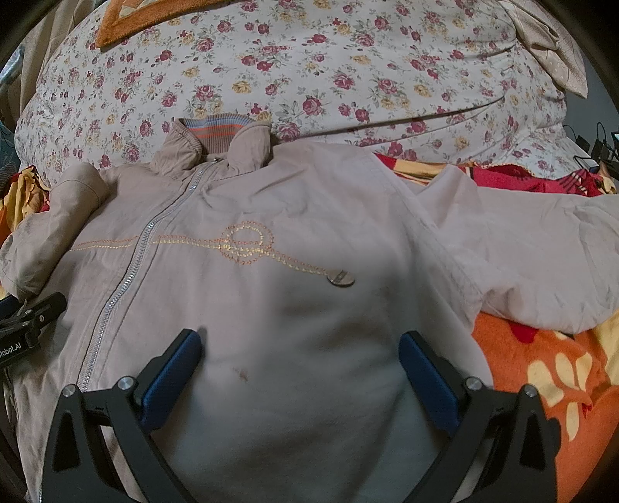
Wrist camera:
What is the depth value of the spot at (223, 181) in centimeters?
22.0 cm

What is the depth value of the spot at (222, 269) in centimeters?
13.8 cm

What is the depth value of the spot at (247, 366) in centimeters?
9.4 cm

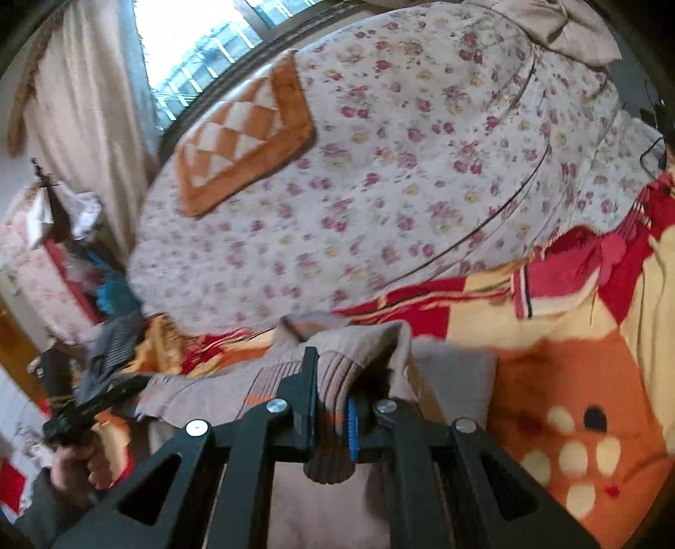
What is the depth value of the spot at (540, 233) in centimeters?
30.2 cm

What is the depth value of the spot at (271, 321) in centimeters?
55.3 cm

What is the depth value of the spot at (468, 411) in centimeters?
18.4 cm

